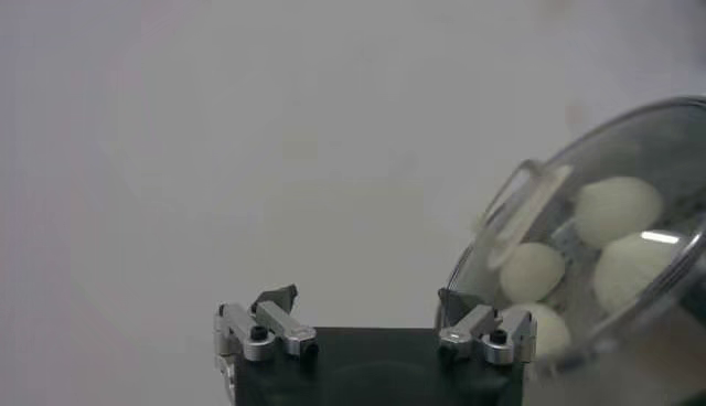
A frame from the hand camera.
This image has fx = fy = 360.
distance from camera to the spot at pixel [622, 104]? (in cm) 67.7 cm
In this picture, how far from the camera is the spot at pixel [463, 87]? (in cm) 66.6 cm
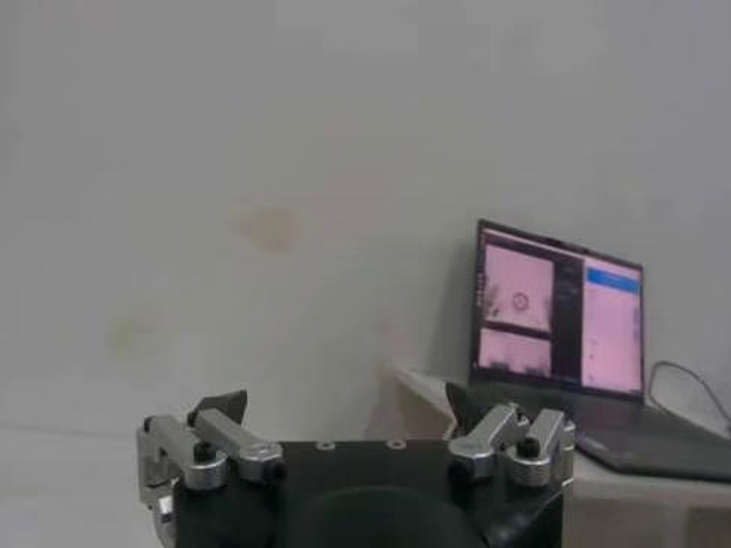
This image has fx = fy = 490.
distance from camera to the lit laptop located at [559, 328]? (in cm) 81.4 cm
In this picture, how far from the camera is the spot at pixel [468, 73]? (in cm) 80.6 cm
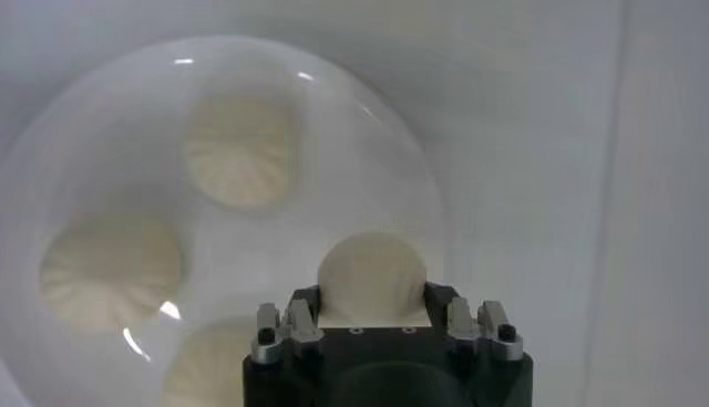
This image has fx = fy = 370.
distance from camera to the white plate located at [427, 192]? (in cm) 29.5 cm
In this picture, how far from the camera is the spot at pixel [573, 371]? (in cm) 37.8 cm
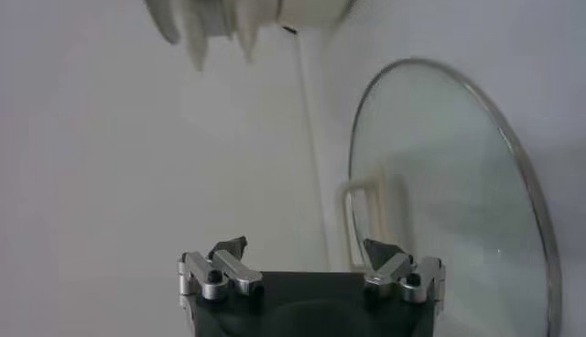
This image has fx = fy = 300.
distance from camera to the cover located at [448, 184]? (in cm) 23.5 cm
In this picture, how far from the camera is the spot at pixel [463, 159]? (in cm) 21.5 cm
